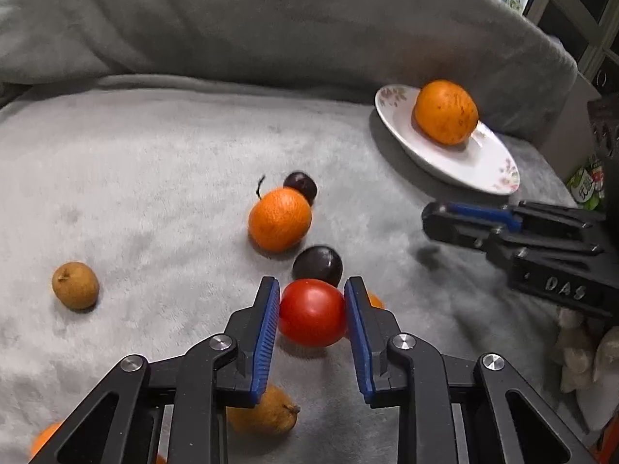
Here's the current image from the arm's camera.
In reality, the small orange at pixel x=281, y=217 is four centimetres wide.
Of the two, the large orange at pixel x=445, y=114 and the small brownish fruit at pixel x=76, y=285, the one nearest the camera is the small brownish fruit.
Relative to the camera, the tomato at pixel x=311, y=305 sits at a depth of twelve centimetres.
